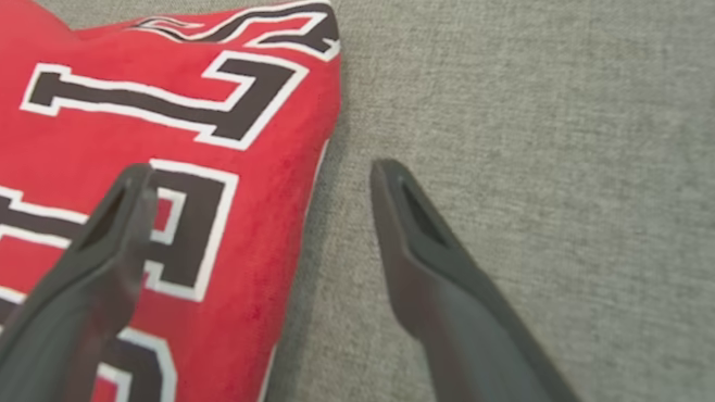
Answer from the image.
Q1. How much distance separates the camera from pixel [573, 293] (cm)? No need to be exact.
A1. 12 centimetres

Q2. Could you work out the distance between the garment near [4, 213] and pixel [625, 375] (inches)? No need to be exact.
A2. 5 inches

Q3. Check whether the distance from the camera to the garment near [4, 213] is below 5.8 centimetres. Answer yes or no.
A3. No

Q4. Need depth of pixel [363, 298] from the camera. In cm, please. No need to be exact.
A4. 12 centimetres

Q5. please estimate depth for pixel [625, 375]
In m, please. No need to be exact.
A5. 0.11 metres

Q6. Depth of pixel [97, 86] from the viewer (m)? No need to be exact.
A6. 0.12 metres

